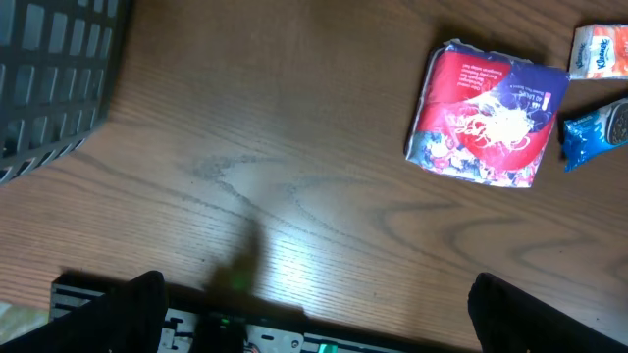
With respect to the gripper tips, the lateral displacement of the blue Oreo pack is 31.0 centimetres right.
